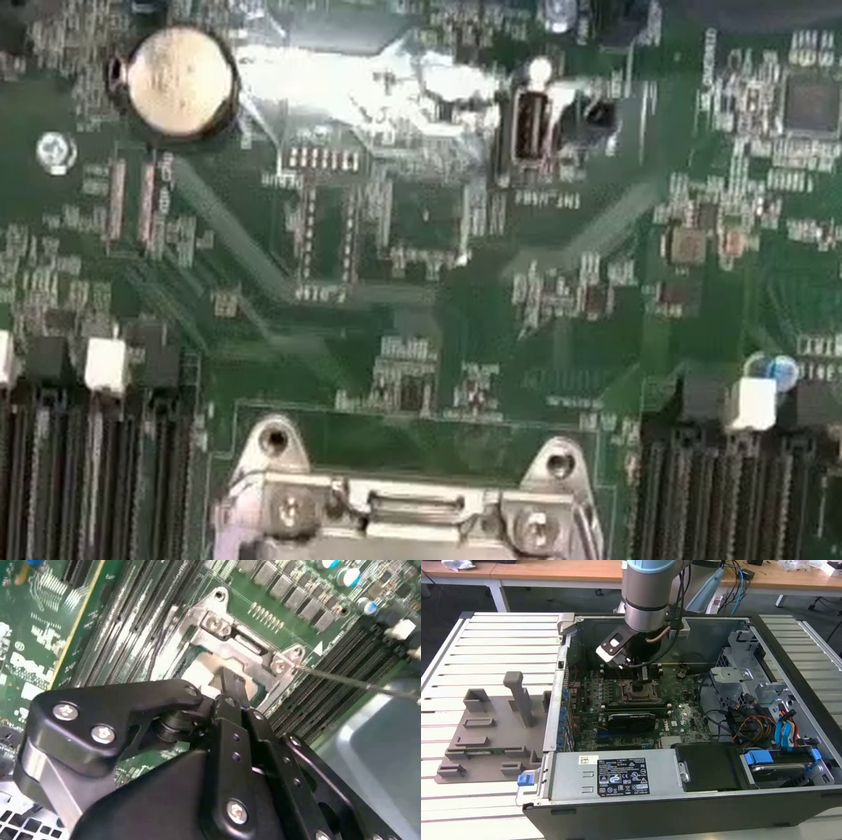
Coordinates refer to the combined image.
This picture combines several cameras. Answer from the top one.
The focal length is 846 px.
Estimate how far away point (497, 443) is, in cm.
16.8
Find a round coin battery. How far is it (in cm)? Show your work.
Location: (176, 80)
Edges: (145, 36), (212, 133)
Size in pixels = sqrt((212 - 145)^2 + (133 - 36)^2) = 118 px
Actual size: about 2.2 cm
Depth = focal length * actual size / size in pixels = 846 * 2.2 / 118 = 15.8 cm
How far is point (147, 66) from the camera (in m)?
0.159
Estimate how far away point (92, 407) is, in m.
0.162
